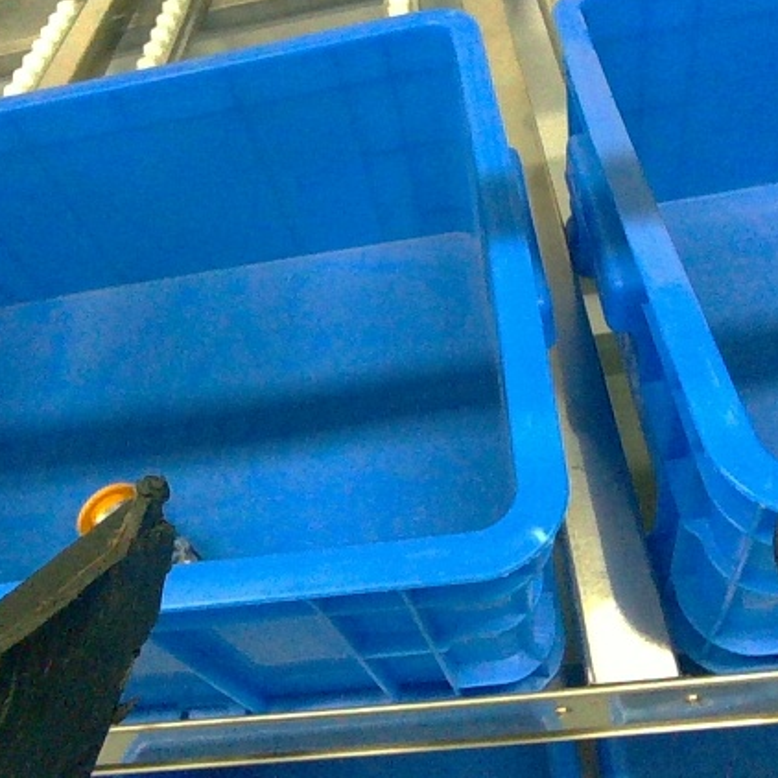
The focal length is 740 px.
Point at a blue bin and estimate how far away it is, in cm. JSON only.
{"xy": [356, 585], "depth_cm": 20.9}
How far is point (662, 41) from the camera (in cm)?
41.8
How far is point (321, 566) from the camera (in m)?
0.214
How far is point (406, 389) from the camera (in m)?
0.455
